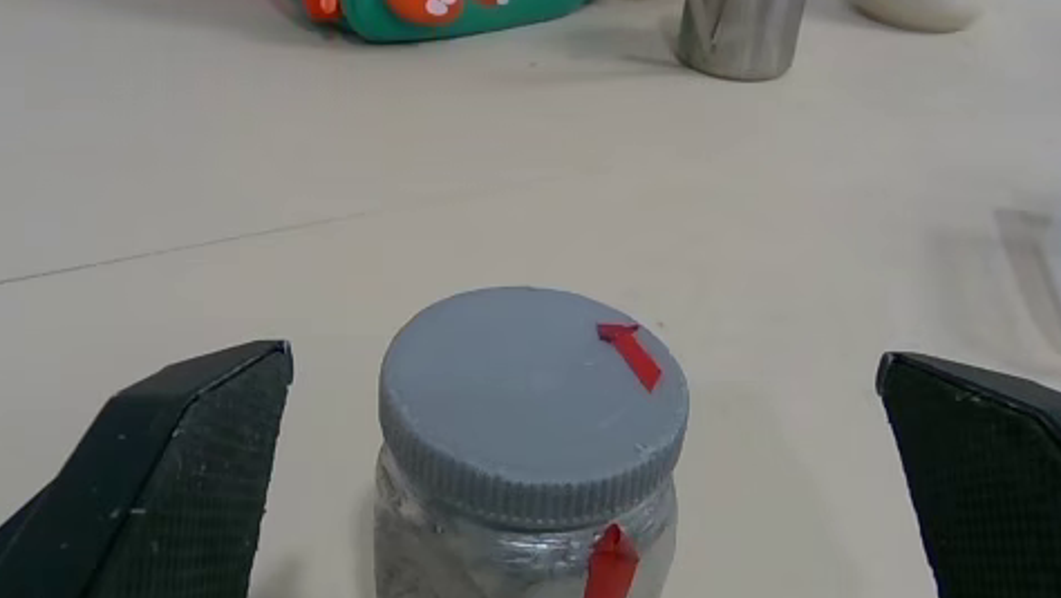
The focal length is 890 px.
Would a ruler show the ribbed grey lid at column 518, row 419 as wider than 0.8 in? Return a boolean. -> true
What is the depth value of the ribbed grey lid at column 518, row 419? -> 4.7 in
